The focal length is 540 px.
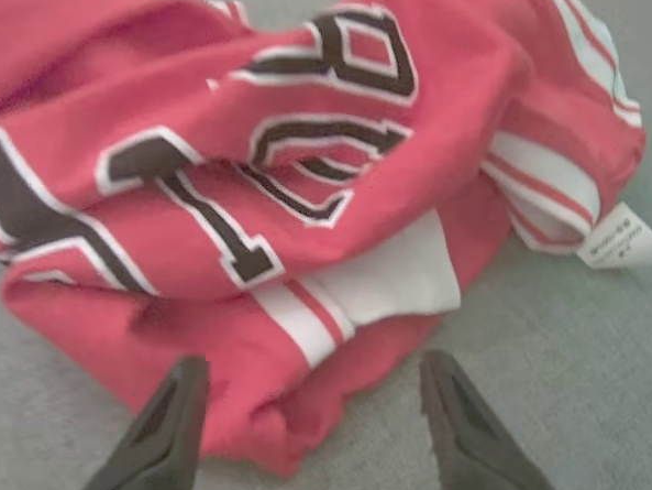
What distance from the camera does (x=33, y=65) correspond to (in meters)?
0.141

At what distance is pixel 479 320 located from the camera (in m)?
0.196

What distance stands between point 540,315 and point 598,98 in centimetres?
8.8

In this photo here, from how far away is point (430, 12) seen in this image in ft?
0.544

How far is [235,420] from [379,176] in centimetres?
7.5

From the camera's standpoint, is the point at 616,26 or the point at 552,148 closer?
the point at 552,148

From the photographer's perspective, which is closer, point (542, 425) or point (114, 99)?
point (114, 99)

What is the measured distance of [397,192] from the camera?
5.82 inches

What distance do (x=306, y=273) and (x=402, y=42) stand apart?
7.4cm

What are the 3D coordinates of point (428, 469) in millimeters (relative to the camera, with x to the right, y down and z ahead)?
(32, 69, 158)

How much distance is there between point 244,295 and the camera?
138mm

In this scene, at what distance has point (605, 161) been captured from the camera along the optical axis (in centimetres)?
19.4

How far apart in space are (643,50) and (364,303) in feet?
1.119

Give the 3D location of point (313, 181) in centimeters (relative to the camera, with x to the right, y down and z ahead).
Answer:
(-0.4, -1.8, 15.6)

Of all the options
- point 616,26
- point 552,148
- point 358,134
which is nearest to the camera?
point 358,134

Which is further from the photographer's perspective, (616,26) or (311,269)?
(616,26)

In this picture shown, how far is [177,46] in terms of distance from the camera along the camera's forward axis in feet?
0.525

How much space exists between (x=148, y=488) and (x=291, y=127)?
10.3 cm

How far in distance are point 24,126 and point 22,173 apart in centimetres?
1.2

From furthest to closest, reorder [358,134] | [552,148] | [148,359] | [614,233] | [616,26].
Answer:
[616,26] > [614,233] > [552,148] > [358,134] > [148,359]

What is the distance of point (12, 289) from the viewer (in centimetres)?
12.3

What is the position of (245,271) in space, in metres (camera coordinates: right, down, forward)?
(-0.020, 0.007, 0.133)

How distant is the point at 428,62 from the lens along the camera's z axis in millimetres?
165
